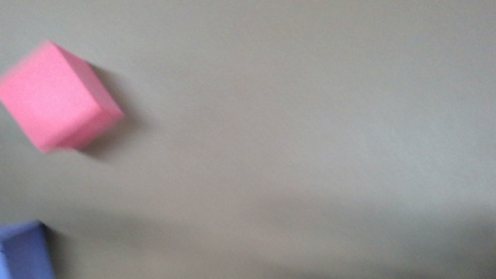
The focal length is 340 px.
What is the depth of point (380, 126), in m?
0.31
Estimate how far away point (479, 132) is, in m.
0.31
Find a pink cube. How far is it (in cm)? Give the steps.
Location: (60, 105)
Edge pixels: (26, 58), (89, 141)
Apparent size = √((89 - 26)² + (141 - 58)²) = 104 px
True size ≈ 8.4 cm
Distance = focal length × true size / apparent size = 340 × 8.4 / 104 = 27.5 cm
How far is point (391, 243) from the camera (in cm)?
32.2
